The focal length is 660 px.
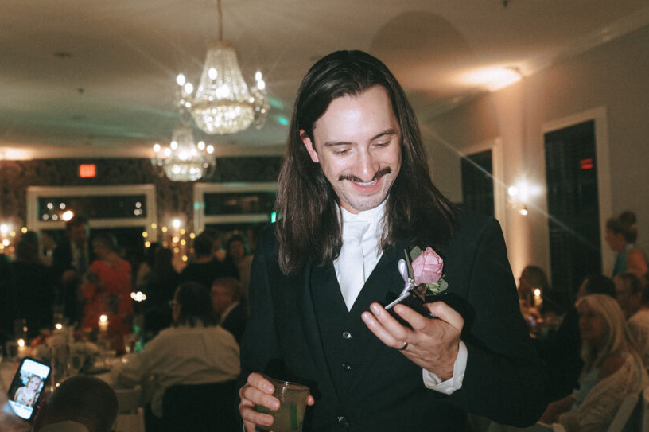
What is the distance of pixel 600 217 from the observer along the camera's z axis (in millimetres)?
7167

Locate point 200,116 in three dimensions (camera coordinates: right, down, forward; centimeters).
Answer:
(-98, -79, 529)

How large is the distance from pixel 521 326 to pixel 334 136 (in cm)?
51

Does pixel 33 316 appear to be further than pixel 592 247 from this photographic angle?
No

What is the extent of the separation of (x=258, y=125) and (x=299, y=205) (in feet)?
14.6

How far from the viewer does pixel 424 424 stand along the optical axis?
125 centimetres

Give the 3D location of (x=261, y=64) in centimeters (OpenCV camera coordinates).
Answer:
(-75, -180, 795)

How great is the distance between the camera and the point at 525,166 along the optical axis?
347 inches

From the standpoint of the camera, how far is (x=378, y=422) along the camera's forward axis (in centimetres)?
124

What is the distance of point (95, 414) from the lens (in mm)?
2098

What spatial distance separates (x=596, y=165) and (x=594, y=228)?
693 millimetres

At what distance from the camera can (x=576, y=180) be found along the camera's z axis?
7.66m

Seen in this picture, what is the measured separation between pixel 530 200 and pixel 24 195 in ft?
35.2

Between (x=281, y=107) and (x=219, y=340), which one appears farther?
(x=281, y=107)

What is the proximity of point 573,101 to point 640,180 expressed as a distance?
4.95ft

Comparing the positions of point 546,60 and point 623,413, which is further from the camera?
point 546,60

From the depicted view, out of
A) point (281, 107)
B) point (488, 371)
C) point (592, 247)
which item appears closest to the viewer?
point (488, 371)

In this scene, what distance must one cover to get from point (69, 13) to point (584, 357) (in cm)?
509

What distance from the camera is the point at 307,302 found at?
1330 mm

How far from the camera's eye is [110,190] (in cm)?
1468

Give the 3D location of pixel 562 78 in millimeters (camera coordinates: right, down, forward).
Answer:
(2802, -1617, 7812)

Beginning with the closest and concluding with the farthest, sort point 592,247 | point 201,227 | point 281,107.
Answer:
point 592,247 → point 281,107 → point 201,227

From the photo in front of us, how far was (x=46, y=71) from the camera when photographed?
7.98 metres
